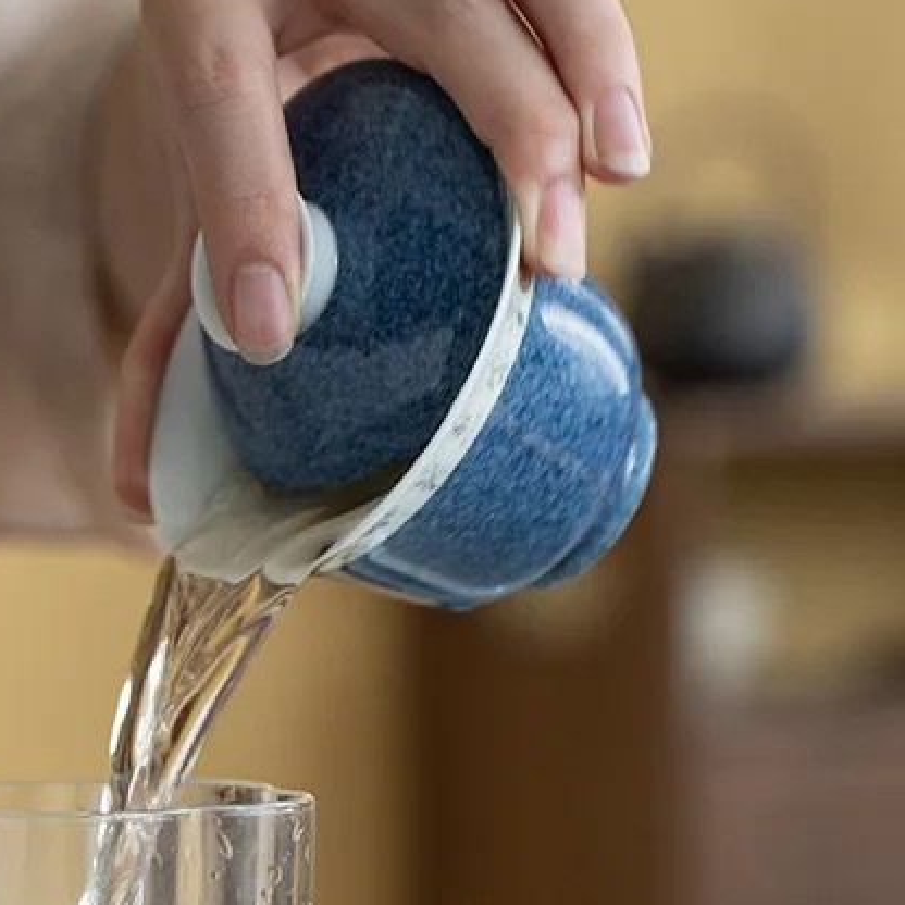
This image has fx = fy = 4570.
Give the true size of the gaiwan lid near (373, 286) along its longest axis. Use centimeters. Number only.
7.6
With the gripper opened to 4 cm, will the gaiwan fit between the fingers? Reply YES or NO.
NO.
What's the depth to the gaiwan? Use centimeters. Number only.
81.3
